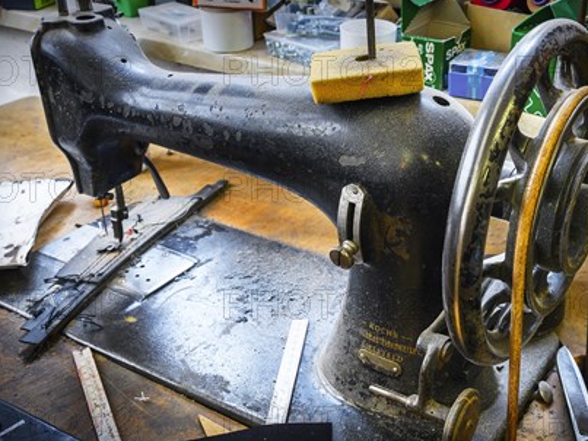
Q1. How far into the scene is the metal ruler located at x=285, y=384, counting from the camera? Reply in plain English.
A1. Seen from the camera, the metal ruler located at x=285, y=384 lies at a depth of 86.6 cm.

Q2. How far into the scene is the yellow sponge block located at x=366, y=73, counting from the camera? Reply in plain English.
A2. Seen from the camera, the yellow sponge block located at x=366, y=73 lies at a depth of 77.1 cm.

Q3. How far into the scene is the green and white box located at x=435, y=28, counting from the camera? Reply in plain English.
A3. Seen from the camera, the green and white box located at x=435, y=28 lies at a depth of 118.2 cm.

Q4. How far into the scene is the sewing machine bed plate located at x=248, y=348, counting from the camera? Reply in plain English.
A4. Seen from the camera, the sewing machine bed plate located at x=248, y=348 lies at a depth of 90.6 cm.

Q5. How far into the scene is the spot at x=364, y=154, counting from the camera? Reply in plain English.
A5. Seen from the camera, the spot at x=364, y=154 lies at a depth of 77.5 cm.

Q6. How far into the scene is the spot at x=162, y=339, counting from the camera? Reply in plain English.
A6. Seen from the camera, the spot at x=162, y=339 lies at a depth of 92.1 cm.

